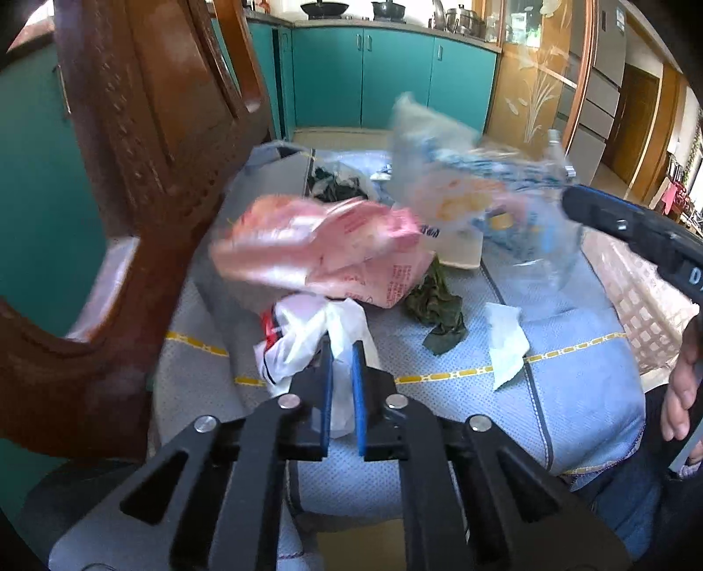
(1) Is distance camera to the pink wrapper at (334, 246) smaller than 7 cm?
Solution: No
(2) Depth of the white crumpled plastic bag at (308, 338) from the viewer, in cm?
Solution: Around 11.8 cm
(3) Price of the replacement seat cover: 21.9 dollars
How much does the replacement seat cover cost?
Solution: 21.9 dollars
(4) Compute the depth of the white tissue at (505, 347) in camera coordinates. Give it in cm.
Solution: Around 17.0 cm
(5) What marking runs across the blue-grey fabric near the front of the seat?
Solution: A yellow, dashed-looking stripe runs across the fabric.
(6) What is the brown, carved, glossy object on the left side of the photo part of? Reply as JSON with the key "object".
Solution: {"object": "wooden chair"}
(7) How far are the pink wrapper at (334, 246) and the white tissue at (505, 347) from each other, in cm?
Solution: Around 14.7 cm
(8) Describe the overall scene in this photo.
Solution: Crumpled wrappers, plastic and scraps lie on a cloth-covered seat, with dark gripper jaws reaching in from the front. A second gripper tool comes in from the right, with a hand visible beside it. Behind the seat is a kitchen with teal cabinets and pots on the counter.
